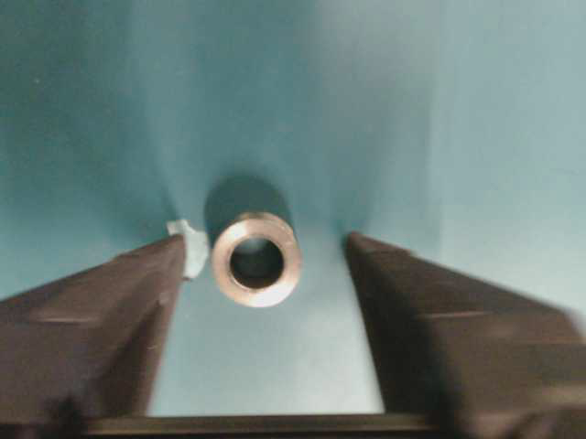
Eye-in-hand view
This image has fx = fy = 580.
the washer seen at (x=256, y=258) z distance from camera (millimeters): 177
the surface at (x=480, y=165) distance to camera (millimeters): 176
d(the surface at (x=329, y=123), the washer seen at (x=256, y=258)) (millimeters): 46
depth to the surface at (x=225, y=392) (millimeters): 184
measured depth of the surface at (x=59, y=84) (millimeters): 164
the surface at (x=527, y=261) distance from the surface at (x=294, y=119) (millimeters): 86
